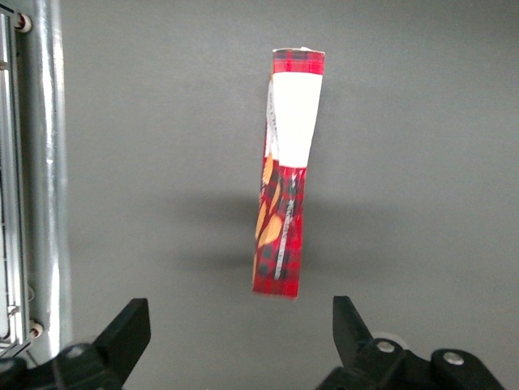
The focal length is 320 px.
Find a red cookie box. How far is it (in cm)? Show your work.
Position in the image: (284, 178)
Opposite edges: (271, 294), (299, 48)
Size in the image = √((299 − 271)² + (294 − 48)²) = 248 px
Real size ≈ 20.9 cm
Depth = focal length × real size / size in the image = 320 × 20.9 / 248 = 27.0 cm
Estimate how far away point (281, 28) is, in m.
0.347
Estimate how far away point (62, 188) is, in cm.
38.8
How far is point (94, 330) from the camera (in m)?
0.419
